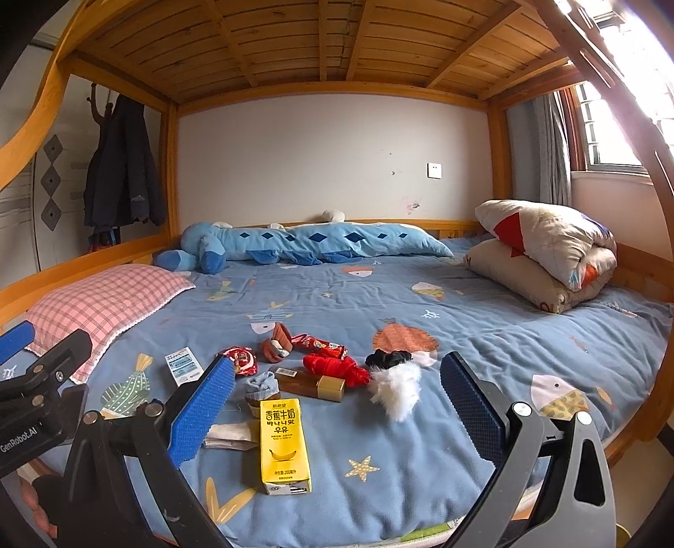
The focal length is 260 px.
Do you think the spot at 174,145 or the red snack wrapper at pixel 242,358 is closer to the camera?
Pretty sure it's the red snack wrapper at pixel 242,358.
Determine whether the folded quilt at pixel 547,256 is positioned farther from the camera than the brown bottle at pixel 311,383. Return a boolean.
true
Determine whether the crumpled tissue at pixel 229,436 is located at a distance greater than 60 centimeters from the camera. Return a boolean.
false
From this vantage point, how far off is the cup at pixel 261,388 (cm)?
About 31.1 centimeters.
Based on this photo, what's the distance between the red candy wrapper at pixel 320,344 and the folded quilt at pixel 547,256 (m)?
Straight line: 0.696 meters.
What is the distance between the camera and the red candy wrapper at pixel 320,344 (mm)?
I'd estimate 483 millimeters.
